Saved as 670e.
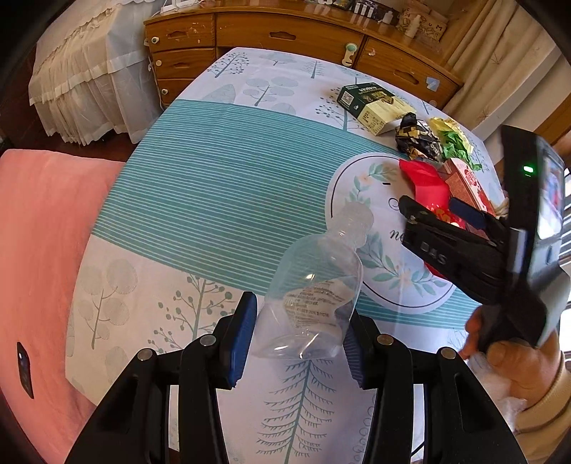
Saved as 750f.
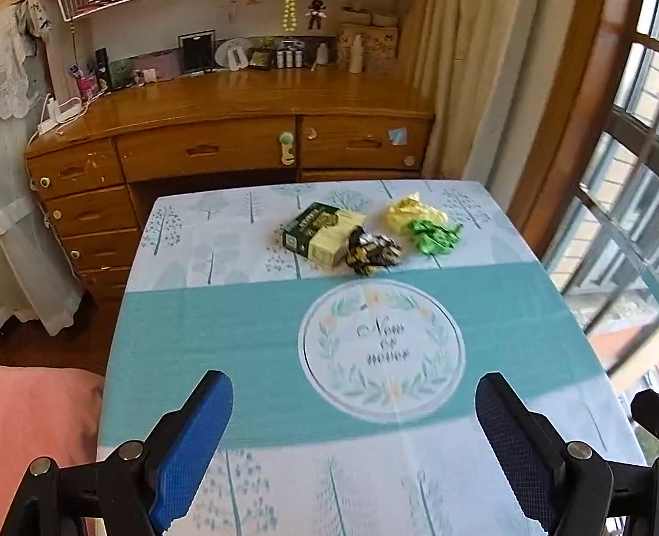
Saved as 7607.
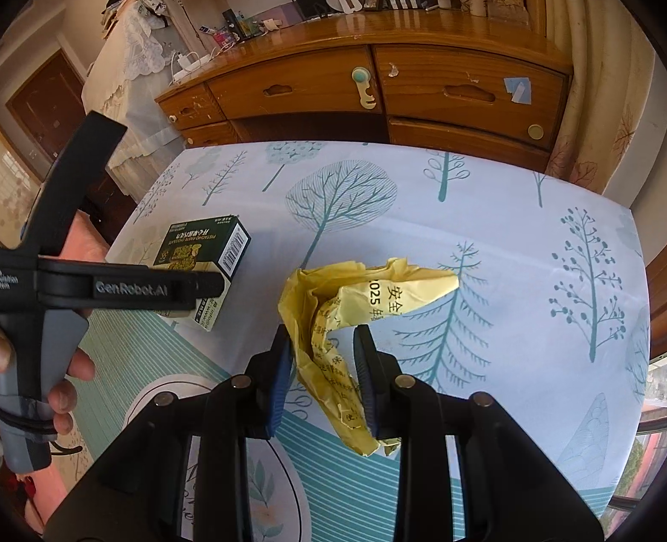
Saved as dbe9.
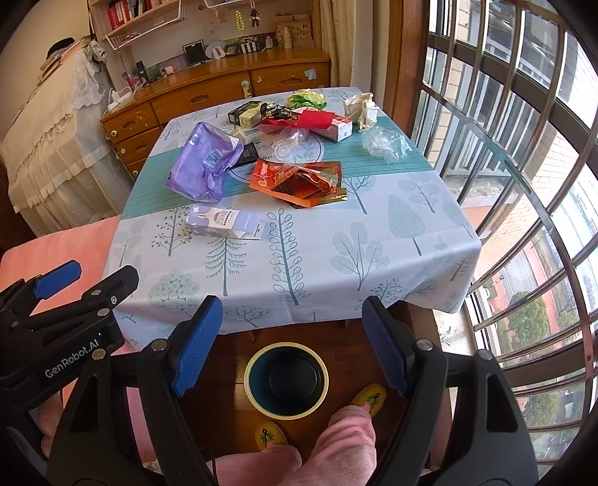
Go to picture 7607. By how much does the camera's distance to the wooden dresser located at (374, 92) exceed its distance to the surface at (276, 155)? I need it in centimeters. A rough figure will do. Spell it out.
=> twelve centimetres
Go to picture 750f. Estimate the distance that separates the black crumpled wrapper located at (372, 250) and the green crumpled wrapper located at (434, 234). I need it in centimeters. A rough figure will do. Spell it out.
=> eleven centimetres
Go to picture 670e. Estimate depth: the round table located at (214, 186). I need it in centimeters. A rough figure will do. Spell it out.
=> twenty-one centimetres
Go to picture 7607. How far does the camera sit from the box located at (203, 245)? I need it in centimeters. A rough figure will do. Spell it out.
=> nineteen centimetres
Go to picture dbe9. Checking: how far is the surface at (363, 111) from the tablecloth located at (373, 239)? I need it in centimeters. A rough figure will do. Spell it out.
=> twenty-nine centimetres
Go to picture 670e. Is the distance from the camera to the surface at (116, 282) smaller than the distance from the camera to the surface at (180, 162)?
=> yes
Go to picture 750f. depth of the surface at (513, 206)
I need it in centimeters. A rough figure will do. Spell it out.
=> seventy-eight centimetres
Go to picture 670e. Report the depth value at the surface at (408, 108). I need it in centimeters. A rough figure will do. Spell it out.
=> twenty-six centimetres
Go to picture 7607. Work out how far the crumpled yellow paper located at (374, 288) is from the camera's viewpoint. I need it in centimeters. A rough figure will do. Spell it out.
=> eleven centimetres
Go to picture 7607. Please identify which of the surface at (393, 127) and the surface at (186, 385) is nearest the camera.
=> the surface at (186, 385)
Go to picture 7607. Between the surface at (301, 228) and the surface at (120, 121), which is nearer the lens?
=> the surface at (301, 228)
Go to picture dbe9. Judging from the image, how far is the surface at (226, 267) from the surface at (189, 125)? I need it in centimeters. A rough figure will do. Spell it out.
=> fifty-two centimetres
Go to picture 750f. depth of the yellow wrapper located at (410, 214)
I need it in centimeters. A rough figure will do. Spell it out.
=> fifty-five centimetres
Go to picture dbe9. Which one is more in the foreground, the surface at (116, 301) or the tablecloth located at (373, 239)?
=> the surface at (116, 301)
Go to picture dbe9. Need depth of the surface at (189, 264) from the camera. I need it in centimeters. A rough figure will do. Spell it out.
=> thirty-one centimetres
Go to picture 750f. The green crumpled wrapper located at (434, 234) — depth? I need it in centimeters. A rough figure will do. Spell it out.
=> fifty-three centimetres
